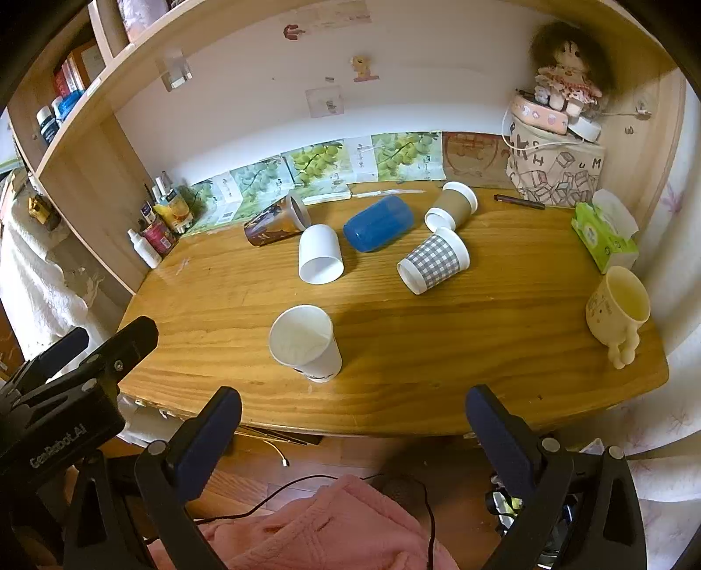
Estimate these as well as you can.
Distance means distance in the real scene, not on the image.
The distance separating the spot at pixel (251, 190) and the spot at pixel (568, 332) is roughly 74.8cm.
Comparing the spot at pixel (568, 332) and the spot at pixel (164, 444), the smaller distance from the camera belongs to the spot at pixel (164, 444).
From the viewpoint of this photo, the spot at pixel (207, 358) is 38.7cm away.
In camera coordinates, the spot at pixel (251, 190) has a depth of 62.7cm.
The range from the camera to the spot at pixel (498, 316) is 33.2cm.
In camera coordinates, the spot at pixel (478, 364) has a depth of 30.4cm.
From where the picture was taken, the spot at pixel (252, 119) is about 46.0cm away.
